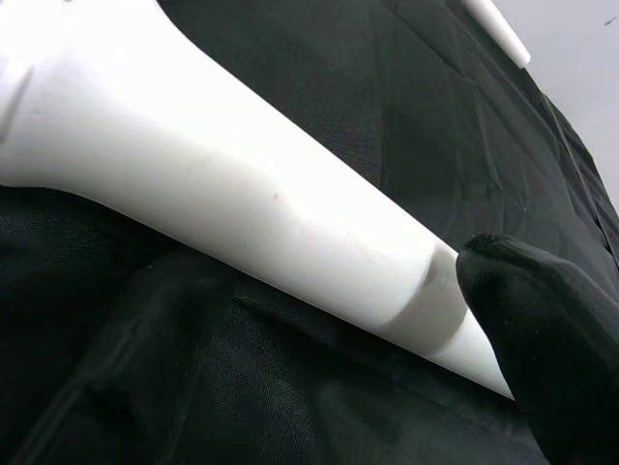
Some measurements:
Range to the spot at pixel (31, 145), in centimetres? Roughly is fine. 6
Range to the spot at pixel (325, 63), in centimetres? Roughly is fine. 14
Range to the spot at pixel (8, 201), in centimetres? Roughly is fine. 7
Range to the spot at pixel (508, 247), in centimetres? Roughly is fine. 8
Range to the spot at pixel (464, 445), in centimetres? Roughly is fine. 13
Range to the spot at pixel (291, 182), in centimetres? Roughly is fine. 8
